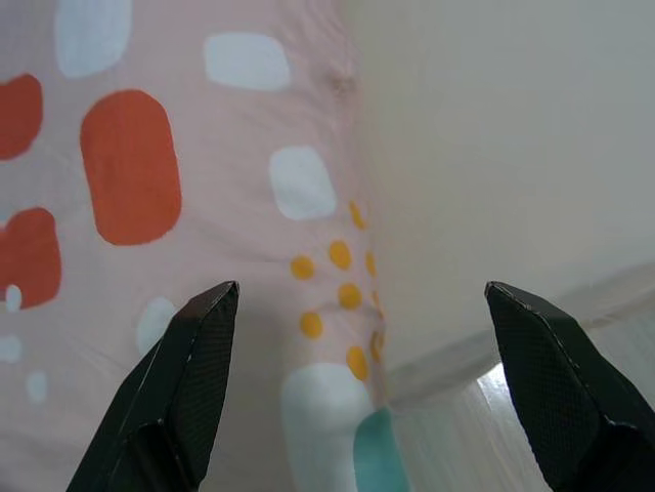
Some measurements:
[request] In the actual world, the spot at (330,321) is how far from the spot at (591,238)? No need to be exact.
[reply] 18 cm
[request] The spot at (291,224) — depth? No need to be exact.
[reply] 20 cm
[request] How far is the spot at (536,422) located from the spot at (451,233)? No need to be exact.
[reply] 18 cm
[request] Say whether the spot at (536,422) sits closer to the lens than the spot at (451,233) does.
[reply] yes
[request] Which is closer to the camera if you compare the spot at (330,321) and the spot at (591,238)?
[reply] the spot at (330,321)
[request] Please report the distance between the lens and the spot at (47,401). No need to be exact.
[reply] 18 cm
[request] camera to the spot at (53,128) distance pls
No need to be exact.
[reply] 20 cm
